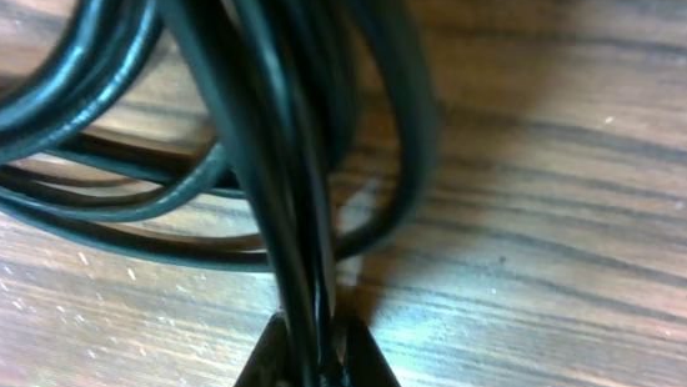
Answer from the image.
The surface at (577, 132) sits 6 cm from the camera.
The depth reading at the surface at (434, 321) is 9 cm.
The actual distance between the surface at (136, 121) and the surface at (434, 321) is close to 7 cm.
